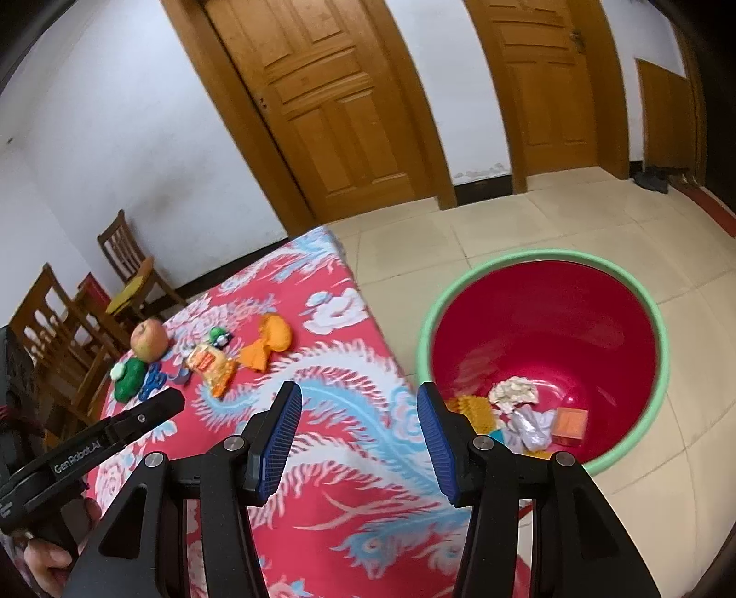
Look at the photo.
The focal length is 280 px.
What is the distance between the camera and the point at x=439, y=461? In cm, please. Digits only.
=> 8.1
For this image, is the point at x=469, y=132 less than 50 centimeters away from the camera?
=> no
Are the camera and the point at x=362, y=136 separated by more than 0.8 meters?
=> yes
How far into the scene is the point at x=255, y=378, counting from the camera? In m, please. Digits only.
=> 0.270
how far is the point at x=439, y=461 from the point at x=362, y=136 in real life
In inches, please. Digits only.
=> 66.5
